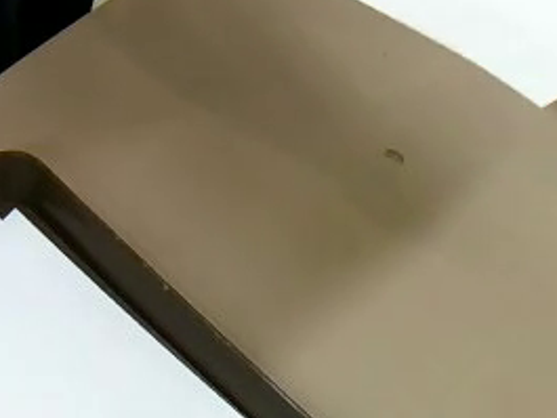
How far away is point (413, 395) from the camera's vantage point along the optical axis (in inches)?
19.03

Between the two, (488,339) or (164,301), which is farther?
(488,339)

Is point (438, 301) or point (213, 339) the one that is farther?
point (438, 301)

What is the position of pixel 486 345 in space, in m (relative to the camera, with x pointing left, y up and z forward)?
(-0.147, -0.095, 0.517)

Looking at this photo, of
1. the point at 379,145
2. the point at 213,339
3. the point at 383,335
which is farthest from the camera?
the point at 379,145

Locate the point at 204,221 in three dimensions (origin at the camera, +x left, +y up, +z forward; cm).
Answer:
(4.8, -0.8, 49.8)

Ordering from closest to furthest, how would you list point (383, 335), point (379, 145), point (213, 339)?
point (213, 339)
point (383, 335)
point (379, 145)

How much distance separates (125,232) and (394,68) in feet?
0.870

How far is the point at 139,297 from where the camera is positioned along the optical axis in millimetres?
446

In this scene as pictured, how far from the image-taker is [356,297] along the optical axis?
505mm

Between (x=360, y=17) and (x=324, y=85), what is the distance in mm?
87

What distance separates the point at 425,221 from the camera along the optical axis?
0.550 m

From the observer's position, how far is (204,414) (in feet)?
1.423

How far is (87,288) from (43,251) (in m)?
0.037

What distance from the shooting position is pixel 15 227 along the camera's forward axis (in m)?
0.452

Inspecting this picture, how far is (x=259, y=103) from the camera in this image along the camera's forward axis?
0.554m

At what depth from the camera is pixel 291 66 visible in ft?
1.898

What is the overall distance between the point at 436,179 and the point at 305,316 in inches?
6.31

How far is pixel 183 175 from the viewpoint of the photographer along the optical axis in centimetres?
51.0

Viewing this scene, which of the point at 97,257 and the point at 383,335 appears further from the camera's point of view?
the point at 383,335

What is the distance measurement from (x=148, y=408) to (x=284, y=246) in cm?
14.5

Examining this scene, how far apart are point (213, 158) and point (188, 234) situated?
0.061 m

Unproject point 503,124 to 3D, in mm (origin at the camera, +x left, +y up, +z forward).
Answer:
(-188, 73, 618)
